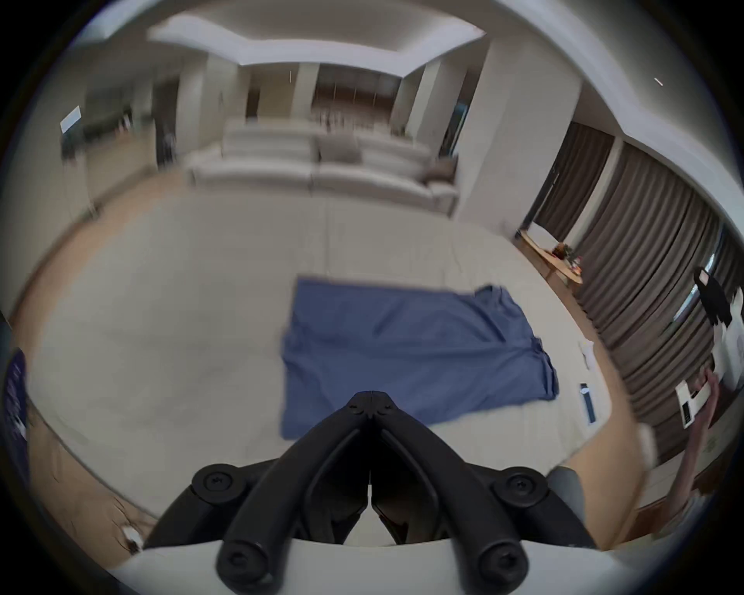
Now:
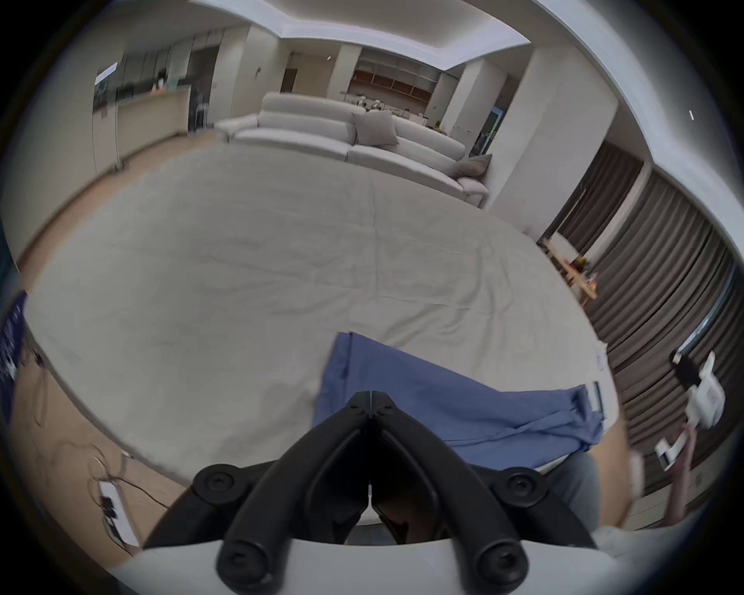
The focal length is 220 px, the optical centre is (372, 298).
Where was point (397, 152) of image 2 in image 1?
[363, 165]
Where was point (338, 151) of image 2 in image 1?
[302, 175]
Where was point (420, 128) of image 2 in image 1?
[383, 140]
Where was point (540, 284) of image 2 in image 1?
[515, 294]
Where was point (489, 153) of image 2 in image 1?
[456, 154]
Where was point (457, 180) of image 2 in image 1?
[426, 185]
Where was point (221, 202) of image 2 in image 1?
[179, 273]
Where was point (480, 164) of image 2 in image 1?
[448, 166]
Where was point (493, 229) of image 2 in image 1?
[462, 241]
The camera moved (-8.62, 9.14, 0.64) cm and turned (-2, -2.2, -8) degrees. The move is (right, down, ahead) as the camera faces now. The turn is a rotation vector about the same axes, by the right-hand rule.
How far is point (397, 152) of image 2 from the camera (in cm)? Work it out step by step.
Same point in image 1: (363, 165)
Lens distortion: too large to triangulate
Estimated depth ≈ 196.1 cm
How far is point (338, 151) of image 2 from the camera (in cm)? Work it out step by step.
Same point in image 1: (302, 175)
Lens distortion: too large to triangulate
Estimated depth ≈ 159.5 cm
